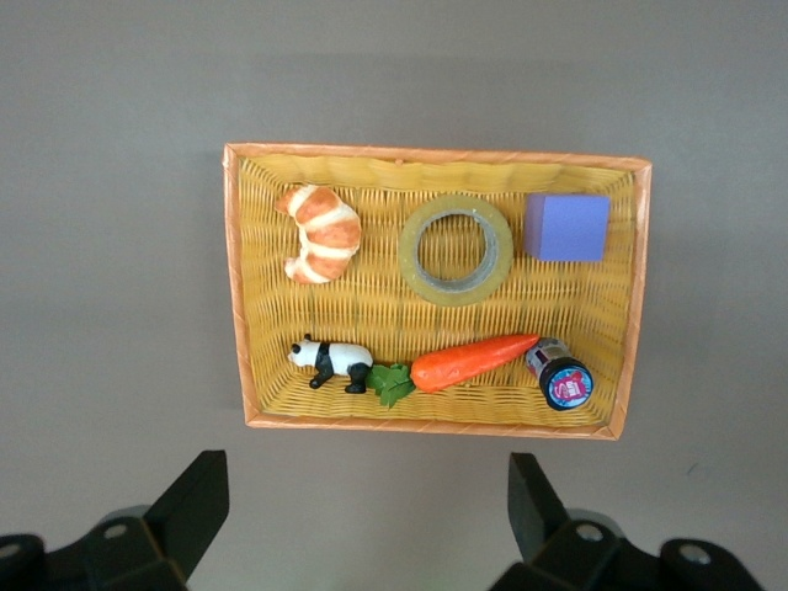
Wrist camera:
Standing equally far from each, which of the basket located at column 586, row 304 or the carrot would call for the shorter focal length to fill the shot? the basket
If the basket located at column 586, row 304 were knocked straight sideways toward the farther of the photo's left and right edges, which edge would it head for, left or right? left
Sliding a ruler held flat across the picture from its bottom edge upward, which of the carrot or the croissant does the ruler reach first? the carrot
Rotate the picture 270 degrees clockwise. Does the croissant end up below or above the cube located at column 564, row 224? below
From a fixed spot the same distance from both, which of the basket located at column 586, row 304 or the carrot would need more zoom to fill the frame? the carrot
Setting something down next to the small bottle located at column 564, row 378 but not between the croissant and the small bottle located at column 564, row 378, which side of the small bottle located at column 564, row 378 should it go, left or right? right
